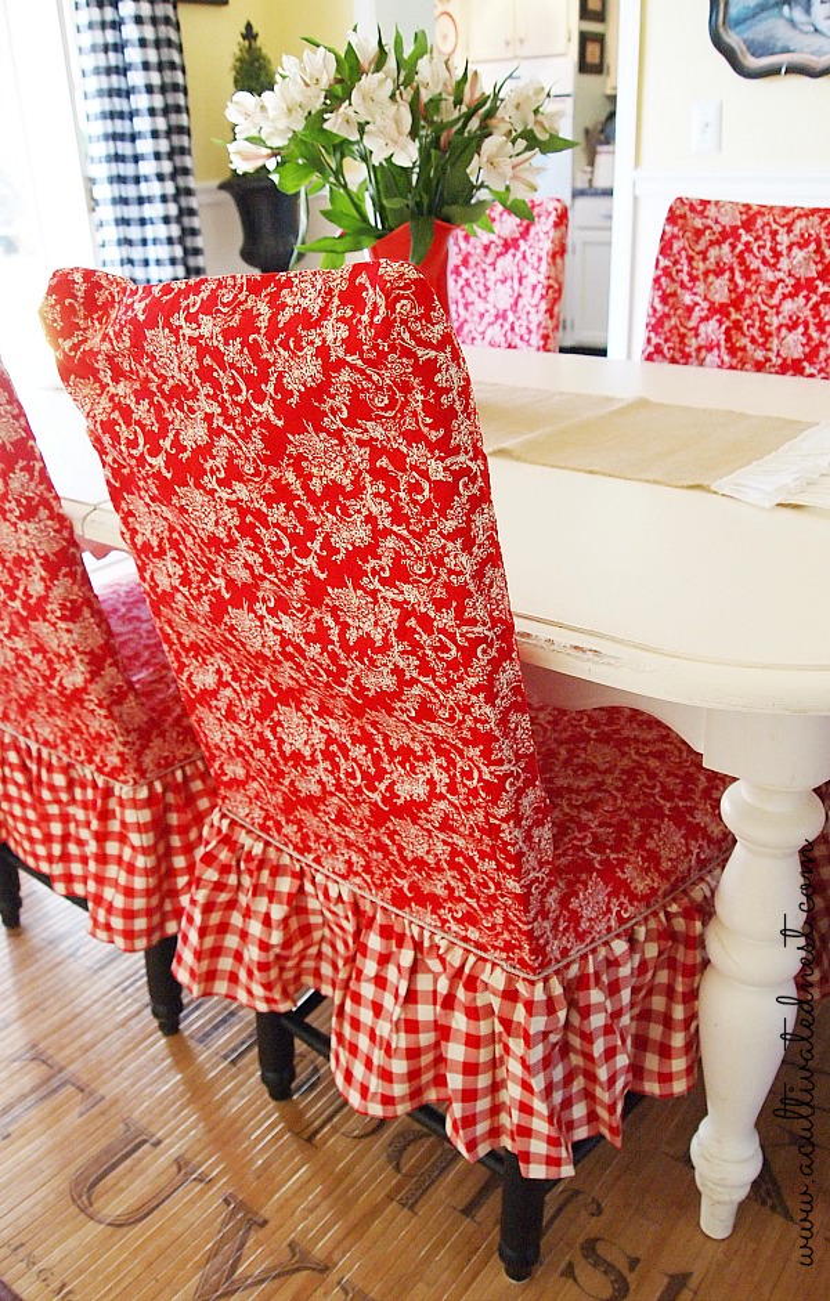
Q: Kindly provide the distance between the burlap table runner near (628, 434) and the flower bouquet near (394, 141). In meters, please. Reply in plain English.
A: A string stretched from the burlap table runner near (628, 434) to the flower bouquet near (394, 141) would measure 0.49 m.
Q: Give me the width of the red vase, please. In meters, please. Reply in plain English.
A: The estimated width of the red vase is 0.10 m.
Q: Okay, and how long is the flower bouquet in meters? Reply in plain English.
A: Lengthwise, the flower bouquet comes in at around 0.46 m.
